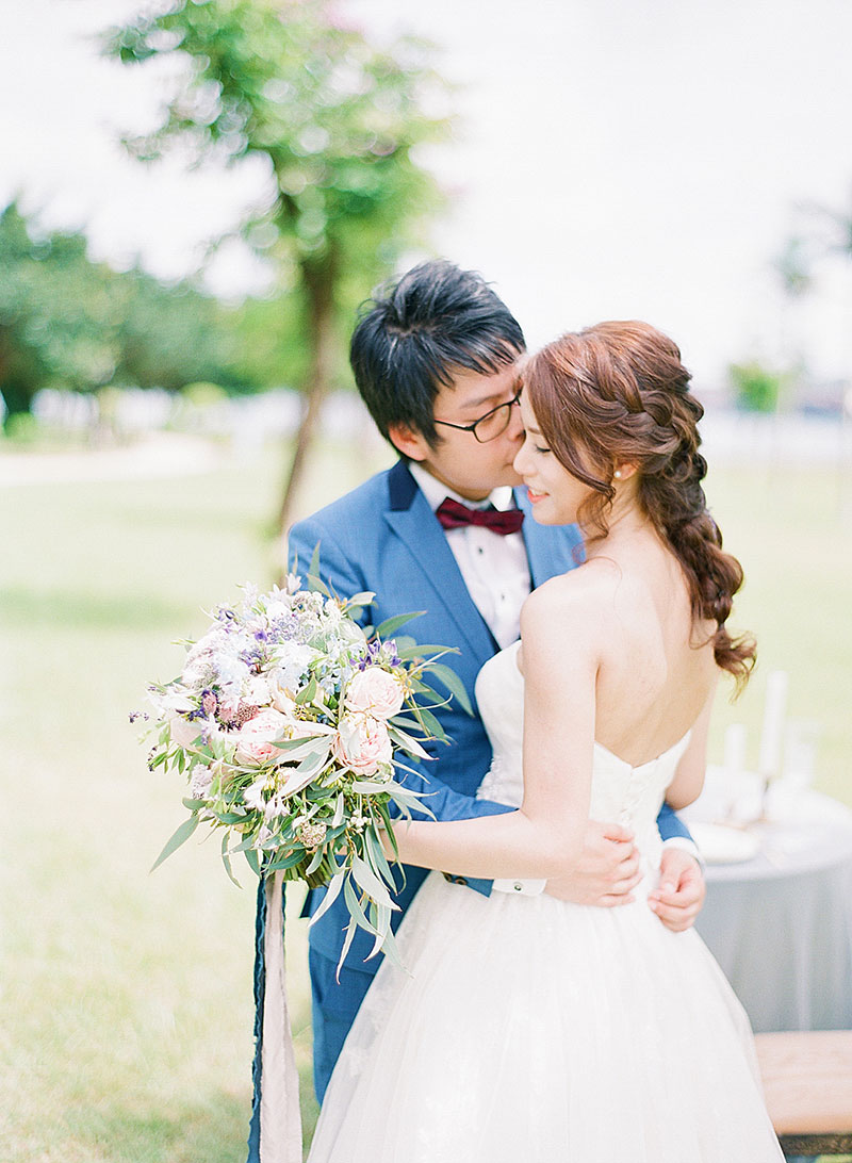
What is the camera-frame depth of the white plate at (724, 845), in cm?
260.9
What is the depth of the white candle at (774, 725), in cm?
291.6
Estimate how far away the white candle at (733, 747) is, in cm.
310.2
